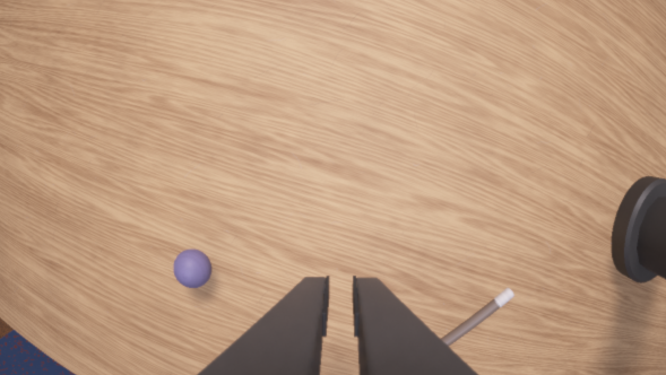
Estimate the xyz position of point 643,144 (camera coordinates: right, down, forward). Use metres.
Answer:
(0.257, -0.037, 0.191)

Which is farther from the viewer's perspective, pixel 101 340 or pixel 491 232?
pixel 101 340

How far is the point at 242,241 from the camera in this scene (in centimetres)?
20.7

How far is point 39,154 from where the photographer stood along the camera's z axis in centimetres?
20.1

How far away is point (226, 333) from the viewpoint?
218 millimetres

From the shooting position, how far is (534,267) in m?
0.207

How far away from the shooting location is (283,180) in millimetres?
201

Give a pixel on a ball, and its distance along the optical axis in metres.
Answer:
(192, 268), 0.186 metres

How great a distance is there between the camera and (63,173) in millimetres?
203

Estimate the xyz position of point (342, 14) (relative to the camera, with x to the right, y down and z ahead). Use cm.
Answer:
(0.6, -10.5, 18.5)

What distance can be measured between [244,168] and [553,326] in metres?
0.264

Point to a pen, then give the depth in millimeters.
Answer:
[478,316], 205 millimeters

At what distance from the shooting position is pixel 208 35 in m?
0.188

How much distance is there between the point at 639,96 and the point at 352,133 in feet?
0.796

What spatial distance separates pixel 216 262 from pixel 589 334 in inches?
12.45

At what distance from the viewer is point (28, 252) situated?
0.705ft

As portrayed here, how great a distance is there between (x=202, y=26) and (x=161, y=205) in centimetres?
12.1

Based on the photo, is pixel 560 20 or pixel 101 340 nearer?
pixel 560 20
